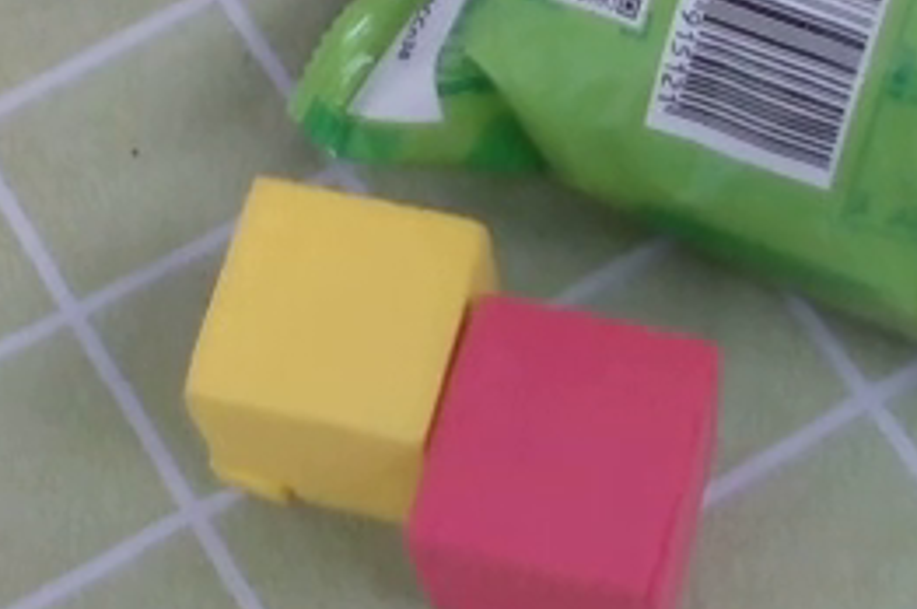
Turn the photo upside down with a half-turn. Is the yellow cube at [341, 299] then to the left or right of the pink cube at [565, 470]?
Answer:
Right.
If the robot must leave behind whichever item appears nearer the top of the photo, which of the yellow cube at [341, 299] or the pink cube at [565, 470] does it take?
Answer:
The pink cube.
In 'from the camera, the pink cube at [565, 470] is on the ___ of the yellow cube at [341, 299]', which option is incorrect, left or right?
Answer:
Left.
